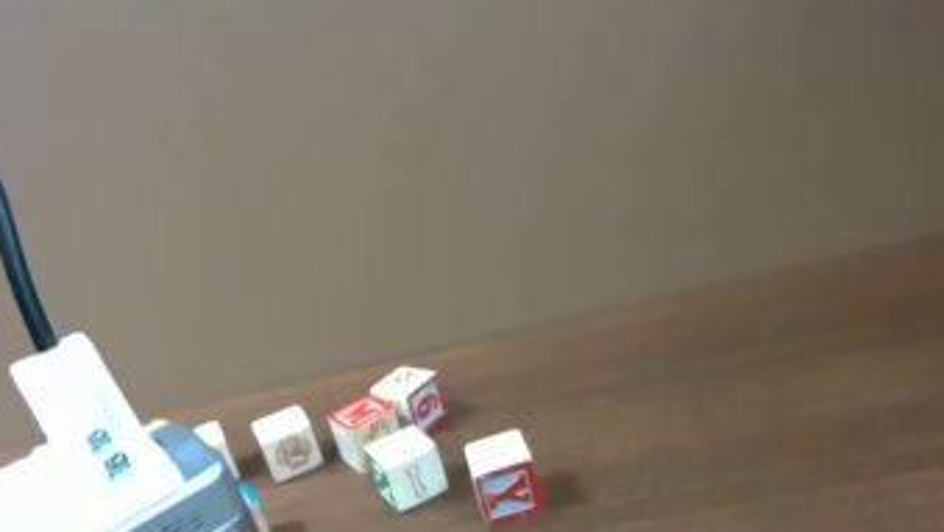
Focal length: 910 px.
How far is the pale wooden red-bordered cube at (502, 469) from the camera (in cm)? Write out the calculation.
Real size ≈ 4.2 cm
Opposite edges: (493, 438), (518, 521)
Size in pixels = √((518 − 493)² + (521 − 438)²) = 87 px
Distance = focal length × real size ÷ size in pixels = 910 × 4.2 ÷ 87 = 43.9 cm
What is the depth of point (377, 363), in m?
0.65
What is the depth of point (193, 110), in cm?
57.4
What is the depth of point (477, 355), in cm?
61.6
